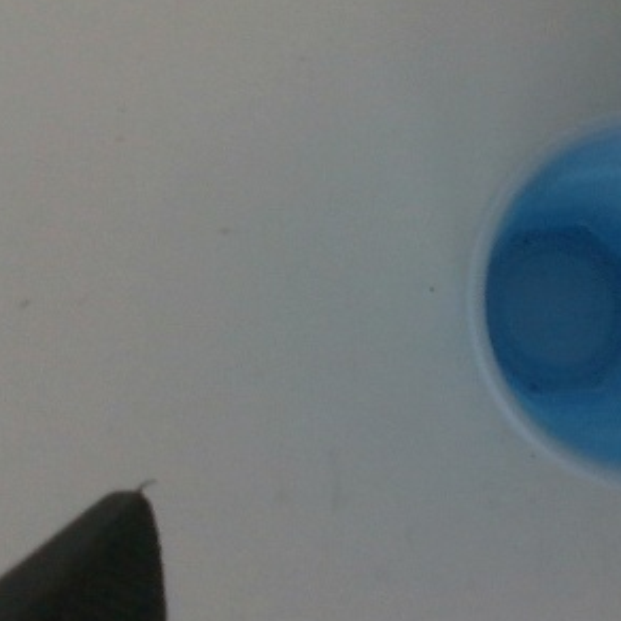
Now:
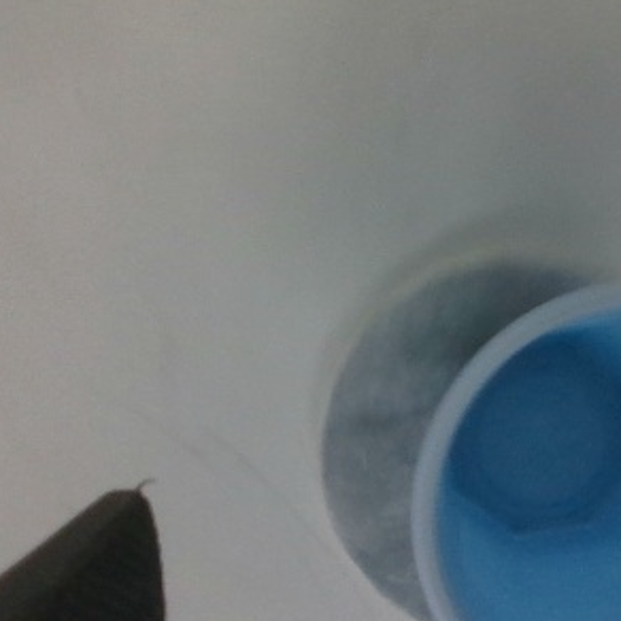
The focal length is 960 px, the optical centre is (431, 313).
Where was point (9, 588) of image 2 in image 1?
on the gripper
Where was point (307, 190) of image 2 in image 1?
out of view
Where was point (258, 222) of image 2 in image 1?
out of view
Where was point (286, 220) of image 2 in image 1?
out of view
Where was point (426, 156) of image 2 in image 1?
out of view
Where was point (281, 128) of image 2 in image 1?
out of view
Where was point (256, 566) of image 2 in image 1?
out of view
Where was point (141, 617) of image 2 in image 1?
on the gripper
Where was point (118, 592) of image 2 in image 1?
on the gripper
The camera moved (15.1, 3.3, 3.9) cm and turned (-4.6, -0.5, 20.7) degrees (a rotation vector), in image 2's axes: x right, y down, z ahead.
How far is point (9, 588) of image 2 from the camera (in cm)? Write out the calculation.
In image 1: it moves with the camera, so can't triangulate
Estimated depth ≈ 9.1 cm
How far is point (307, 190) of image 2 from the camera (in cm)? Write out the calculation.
In image 1: out of view, so can't triangulate
Estimated depth ≈ 22.8 cm
